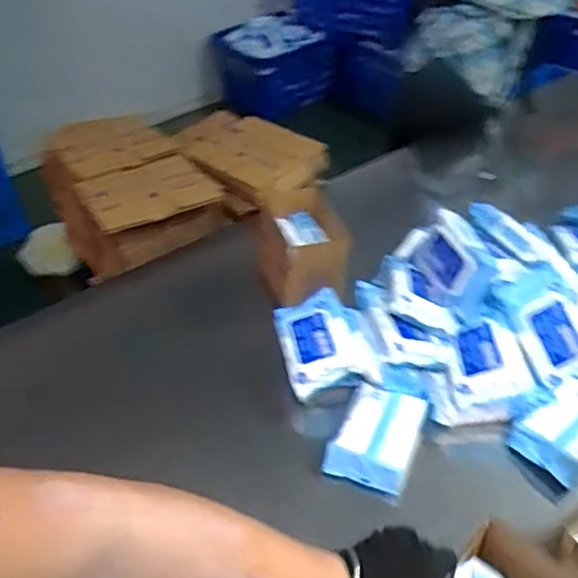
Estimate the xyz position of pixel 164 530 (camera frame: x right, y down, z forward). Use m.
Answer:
(-0.084, 0.163, 0.409)

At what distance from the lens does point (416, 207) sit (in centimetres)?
169.6

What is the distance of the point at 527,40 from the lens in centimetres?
156.5

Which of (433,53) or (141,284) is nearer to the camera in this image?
(141,284)

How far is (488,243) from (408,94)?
94.8cm

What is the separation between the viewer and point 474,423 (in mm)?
916

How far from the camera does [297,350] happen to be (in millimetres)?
948

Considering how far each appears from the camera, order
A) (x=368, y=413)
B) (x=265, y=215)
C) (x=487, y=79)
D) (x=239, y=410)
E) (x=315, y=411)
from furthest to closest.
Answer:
(x=487, y=79) > (x=265, y=215) > (x=239, y=410) > (x=315, y=411) > (x=368, y=413)

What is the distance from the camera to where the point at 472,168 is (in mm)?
1746

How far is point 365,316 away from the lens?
3.300 ft

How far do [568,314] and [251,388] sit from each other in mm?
590

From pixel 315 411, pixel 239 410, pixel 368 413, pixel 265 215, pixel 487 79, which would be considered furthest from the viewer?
pixel 487 79

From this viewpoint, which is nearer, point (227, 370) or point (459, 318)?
point (459, 318)

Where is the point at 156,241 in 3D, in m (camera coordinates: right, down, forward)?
(-0.300, -0.109, 1.373)

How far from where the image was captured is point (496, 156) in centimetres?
184.9

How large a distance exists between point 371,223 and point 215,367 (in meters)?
0.674

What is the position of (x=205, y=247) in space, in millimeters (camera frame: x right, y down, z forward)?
(-194, -95, 1397)

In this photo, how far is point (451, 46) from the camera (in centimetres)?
160.5

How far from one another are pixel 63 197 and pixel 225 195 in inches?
22.51

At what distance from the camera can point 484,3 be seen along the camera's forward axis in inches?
59.54

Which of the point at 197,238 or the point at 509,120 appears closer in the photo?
the point at 197,238

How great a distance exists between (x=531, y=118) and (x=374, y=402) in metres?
1.225

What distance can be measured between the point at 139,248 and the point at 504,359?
0.849 meters
